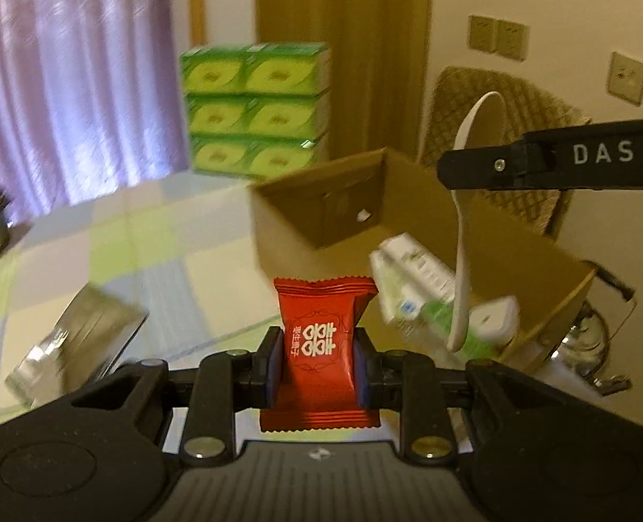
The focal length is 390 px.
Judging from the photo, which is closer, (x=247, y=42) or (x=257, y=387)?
(x=257, y=387)

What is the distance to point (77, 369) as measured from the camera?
1.118ft

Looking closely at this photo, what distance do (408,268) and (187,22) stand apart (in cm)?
108.0

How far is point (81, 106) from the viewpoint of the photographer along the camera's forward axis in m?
1.21

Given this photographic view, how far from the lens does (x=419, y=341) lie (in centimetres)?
35.0

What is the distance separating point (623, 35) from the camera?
489 millimetres

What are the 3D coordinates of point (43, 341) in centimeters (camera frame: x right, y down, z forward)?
(-29.0, 8.9, 32.7)

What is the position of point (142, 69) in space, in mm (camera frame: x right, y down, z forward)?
(-694, -732, 1261)

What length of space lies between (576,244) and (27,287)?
1.10 meters

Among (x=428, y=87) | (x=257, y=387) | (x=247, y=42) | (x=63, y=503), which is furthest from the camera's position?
(x=428, y=87)

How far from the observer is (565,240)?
80.1 centimetres

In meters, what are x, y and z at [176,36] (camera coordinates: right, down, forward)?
(-0.526, -0.805, 1.167)

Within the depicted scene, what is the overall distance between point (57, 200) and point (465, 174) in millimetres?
1658

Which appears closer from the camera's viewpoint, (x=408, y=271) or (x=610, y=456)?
(x=610, y=456)

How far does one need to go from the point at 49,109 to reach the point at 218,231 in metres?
1.18

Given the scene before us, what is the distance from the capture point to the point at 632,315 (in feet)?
2.23

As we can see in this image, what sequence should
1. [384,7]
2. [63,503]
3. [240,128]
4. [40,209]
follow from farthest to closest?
[40,209] → [384,7] → [240,128] → [63,503]

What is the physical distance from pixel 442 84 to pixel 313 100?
448 mm

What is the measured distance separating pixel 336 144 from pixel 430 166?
0.26m

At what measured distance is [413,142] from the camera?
1099 mm

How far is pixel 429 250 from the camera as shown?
529 millimetres

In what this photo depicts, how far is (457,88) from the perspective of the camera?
2.776 feet

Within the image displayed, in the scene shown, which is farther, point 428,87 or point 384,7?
point 428,87
